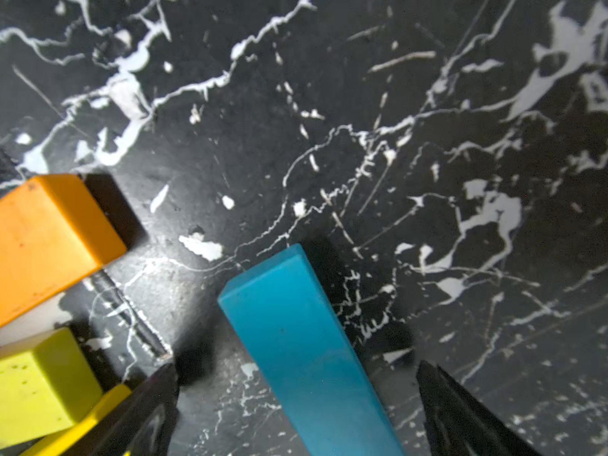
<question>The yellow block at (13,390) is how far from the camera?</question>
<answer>8.0 cm</answer>
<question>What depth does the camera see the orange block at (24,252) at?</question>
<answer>7.3 cm</answer>
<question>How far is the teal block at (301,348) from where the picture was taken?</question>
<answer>8.0 cm</answer>
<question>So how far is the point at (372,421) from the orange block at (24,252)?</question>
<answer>12.0 cm</answer>
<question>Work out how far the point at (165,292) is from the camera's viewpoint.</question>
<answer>9.0 cm</answer>
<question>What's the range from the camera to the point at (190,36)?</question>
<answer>7.6 cm</answer>
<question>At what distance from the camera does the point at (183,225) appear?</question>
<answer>8.6 cm</answer>
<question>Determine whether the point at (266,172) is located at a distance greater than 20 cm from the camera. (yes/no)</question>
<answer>no</answer>
